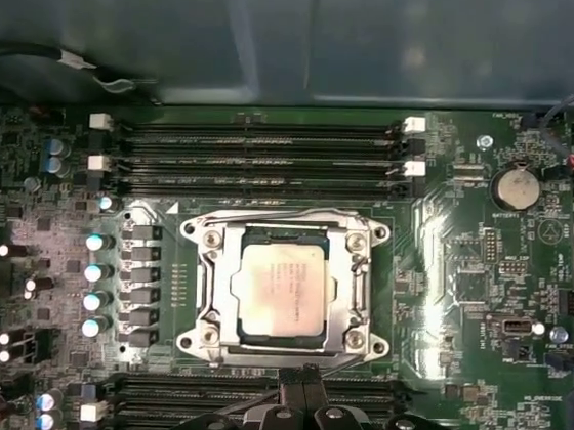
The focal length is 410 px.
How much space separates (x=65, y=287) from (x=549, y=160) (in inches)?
9.86

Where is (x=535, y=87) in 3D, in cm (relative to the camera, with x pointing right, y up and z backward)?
(11.2, 5.7, -18.6)

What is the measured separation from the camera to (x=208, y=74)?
18.0 cm

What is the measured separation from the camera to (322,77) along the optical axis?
178 mm

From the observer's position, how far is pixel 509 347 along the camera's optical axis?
19.7cm

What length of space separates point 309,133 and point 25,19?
123 mm

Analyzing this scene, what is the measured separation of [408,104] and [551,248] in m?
0.100

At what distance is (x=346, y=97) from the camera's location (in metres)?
0.199

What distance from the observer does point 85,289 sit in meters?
0.198

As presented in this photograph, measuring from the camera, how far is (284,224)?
7.83 inches

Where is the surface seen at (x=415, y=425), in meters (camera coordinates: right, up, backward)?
(0.033, -0.055, -0.105)

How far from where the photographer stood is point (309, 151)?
0.663 ft

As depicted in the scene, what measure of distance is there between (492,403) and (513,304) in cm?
4.9

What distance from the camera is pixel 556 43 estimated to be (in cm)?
14.7

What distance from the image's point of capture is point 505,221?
20.3 cm

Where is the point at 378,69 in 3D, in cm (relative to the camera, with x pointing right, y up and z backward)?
(3.8, 6.0, -16.9)

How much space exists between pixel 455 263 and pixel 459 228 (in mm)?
17

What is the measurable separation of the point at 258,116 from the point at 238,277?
0.081 metres
